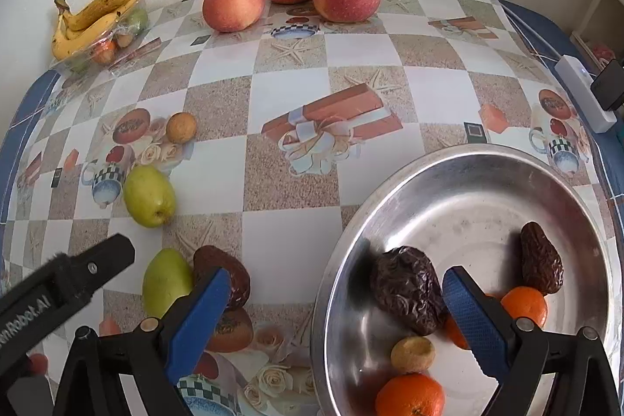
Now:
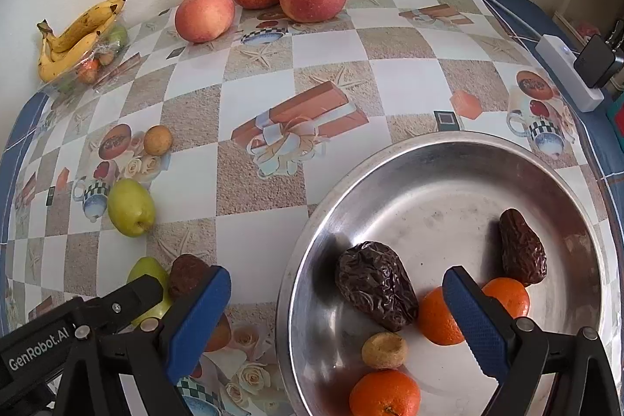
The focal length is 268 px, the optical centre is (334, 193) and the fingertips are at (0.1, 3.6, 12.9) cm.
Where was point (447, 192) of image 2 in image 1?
[475, 202]
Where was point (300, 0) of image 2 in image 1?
out of view
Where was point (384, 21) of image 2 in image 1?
[414, 28]
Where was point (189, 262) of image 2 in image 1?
[213, 257]
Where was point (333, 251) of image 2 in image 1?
[369, 254]
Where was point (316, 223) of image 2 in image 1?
[357, 225]
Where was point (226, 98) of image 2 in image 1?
[257, 90]
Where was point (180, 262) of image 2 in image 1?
[205, 256]
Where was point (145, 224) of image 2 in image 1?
[165, 214]
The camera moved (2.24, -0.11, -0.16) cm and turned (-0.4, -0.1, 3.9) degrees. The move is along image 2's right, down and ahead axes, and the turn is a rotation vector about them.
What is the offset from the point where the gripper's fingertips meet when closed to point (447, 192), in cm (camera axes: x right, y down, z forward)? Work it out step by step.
Match in image 1: (475, 202)
Lens distortion: too large to triangulate
Estimated depth ≈ 17.1 cm
Right of the camera ≈ 7.7 cm
Down from the camera ≈ -0.1 cm
From the fingertips = (right, down, depth) - fingertips = (7.7, -0.1, 17.1) - (0.1, 3.6, 12.9) = (7.6, -3.7, 4.2) cm
Between the fingers? no
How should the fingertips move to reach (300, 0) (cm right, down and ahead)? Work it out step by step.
Match in image 1: out of view, so can't triangulate
Estimated depth ≈ 21.3 cm
Right of the camera ≈ -3.3 cm
Down from the camera ≈ -19.1 cm
From the fingertips = (right, down, depth) - fingertips = (-3.3, -19.1, 21.3) - (0.1, 3.6, 12.9) = (-3.4, -22.7, 8.4) cm
Between the fingers? no
